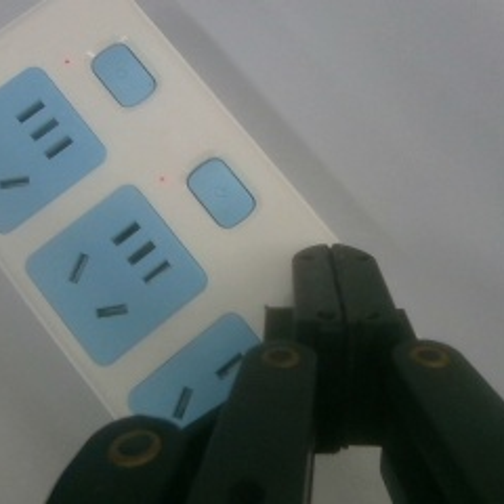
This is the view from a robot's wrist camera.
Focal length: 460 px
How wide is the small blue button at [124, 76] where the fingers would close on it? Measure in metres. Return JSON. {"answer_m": 0.01}
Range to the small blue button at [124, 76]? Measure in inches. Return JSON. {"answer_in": 5}
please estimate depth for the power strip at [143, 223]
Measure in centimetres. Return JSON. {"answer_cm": 12}
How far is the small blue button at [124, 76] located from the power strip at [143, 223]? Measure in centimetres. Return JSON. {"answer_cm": 4}
